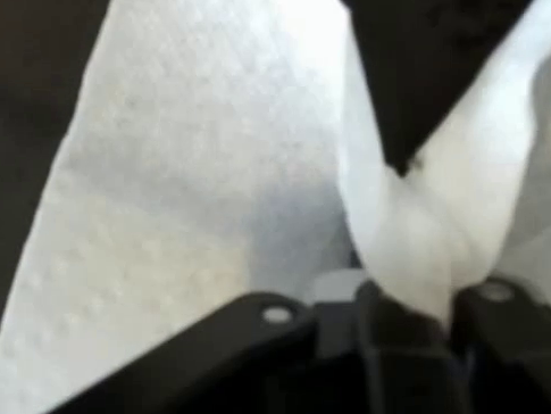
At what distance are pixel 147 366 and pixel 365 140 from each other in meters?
0.064

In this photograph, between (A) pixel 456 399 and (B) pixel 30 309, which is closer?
(A) pixel 456 399

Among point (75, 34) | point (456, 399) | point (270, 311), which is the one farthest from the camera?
point (75, 34)

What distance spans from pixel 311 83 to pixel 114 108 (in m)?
0.037

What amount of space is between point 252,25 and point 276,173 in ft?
0.090

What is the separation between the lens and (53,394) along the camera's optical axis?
0.160 metres

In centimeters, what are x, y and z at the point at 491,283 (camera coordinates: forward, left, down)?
(13.3, -3.4, 1.2)

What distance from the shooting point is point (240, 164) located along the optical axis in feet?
0.510

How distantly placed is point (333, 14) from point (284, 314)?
5.8cm

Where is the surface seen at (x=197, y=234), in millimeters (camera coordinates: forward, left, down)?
(158, 15, 5)

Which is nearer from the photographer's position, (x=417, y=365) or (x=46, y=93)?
(x=417, y=365)

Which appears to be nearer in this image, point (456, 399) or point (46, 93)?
point (456, 399)

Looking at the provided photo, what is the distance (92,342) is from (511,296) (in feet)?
0.255

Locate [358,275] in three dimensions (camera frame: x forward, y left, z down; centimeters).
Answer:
(14.5, -1.4, 1.2)

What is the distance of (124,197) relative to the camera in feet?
0.514

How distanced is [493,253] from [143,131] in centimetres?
6.7

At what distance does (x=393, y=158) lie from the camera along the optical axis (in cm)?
16.7

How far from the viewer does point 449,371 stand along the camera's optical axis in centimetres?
10.3

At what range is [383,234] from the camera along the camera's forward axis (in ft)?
0.499

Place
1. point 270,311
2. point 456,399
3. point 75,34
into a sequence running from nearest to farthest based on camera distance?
1. point 456,399
2. point 270,311
3. point 75,34

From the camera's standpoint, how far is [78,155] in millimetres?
155

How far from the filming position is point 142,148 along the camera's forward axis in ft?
0.508

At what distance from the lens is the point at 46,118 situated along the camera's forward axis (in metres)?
0.154
